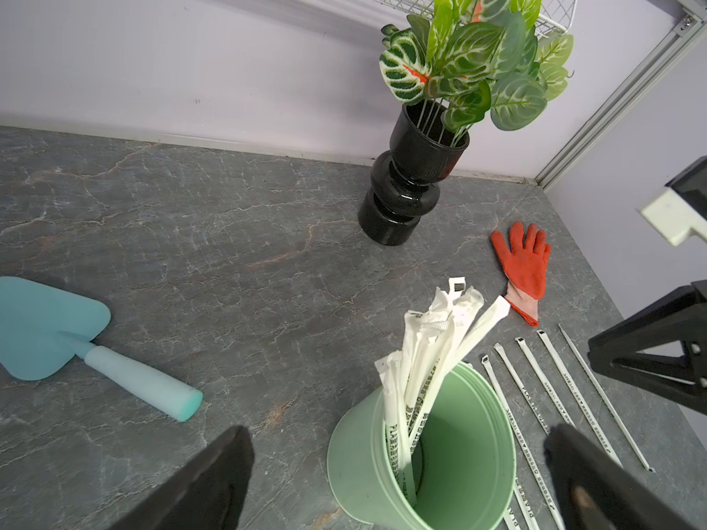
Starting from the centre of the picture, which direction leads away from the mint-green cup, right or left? left
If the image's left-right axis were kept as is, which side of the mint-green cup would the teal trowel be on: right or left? left
